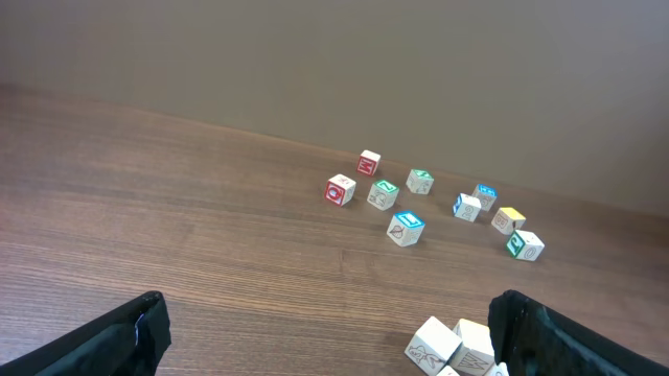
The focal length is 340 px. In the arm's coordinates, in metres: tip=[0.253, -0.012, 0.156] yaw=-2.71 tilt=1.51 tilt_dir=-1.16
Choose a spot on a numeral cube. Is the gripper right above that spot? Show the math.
Numeral cube: at (524, 244)
Spot straight below the gripper: below the picture
Offset right in the picture ≈ 0.296 m
Offset up in the picture ≈ 0.289 m
Picture right, in the arm's axes = (cos(yaw), sin(yaw)) = (cos(-2.71), sin(-2.71)) = (-0.908, -0.418)
Picture up, in the arm's axes = (-sin(yaw), cos(yaw)) = (0.418, -0.908)
Move = offset right · picture right + offset up · picture up = 0.296 · (-0.908, -0.418) + 0.289 · (0.418, -0.908) = (-0.148, -0.386) m
Goal = tip + move = (0.253, -0.012) + (-0.148, -0.386) = (0.105, -0.398) m
Distance to move = √((-0.148)² + (-0.386)²) = 0.413 m
Lined up (within 0.02 m)? 0.413 ≥ 0.02, so no
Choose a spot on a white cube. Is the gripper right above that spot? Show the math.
White cube: at (340, 188)
Spot straight below the gripper: below the picture
Offset right in the picture ≈ 0.043 m
Offset up in the picture ≈ 0.332 m
Picture right, in the arm's axes = (cos(yaw), sin(yaw)) = (cos(-2.71), sin(-2.71)) = (-0.908, -0.418)
Picture up, in the arm's axes = (-sin(yaw), cos(yaw)) = (0.418, -0.908)
Move = offset right · picture right + offset up · picture up = 0.043 · (-0.908, -0.418) + 0.332 · (0.418, -0.908) = (0.100, -0.319) m
Goal = tip + move = (0.253, -0.012) + (0.100, -0.319) = (0.353, -0.331) m
Distance to move = √(0.100² + (-0.319)²) = 0.334 m
Lined up (within 0.02 m)? 0.334 ≥ 0.02, so no
